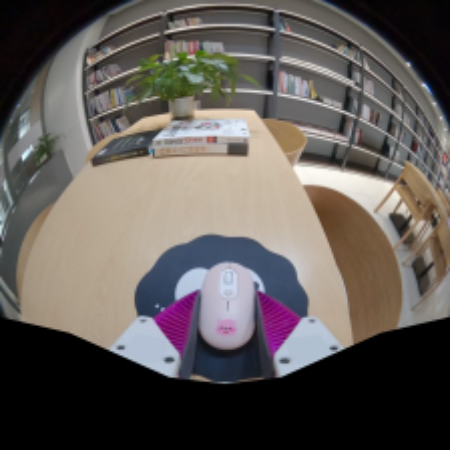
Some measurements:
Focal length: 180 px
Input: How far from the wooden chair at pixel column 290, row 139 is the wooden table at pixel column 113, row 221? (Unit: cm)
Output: 81.0 centimeters
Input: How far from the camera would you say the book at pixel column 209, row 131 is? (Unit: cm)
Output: 43.6 centimeters
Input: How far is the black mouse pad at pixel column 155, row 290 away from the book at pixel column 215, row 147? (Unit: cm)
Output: 36.9 centimeters
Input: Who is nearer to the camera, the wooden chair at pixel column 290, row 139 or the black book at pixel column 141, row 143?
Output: the black book
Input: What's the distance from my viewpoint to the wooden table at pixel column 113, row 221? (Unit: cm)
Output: 28.4 centimeters
